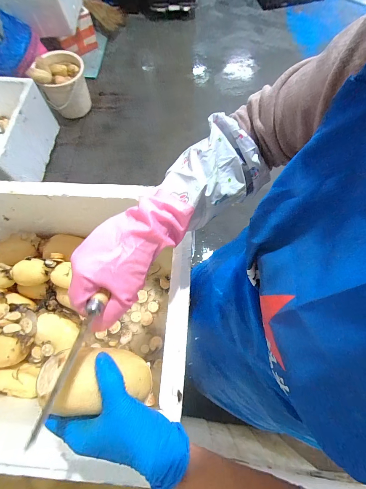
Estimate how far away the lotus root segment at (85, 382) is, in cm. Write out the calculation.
Edges: (35, 385), (152, 378)
Physical size ≈ 12.5 cm
Size in the image = √((152 - 35)² + (385 - 378)²) = 117 px
Focal length ≈ 240 px
Depth = focal length · physical size / size in the image = 240 · 12.5 / 117 = 25.6 cm
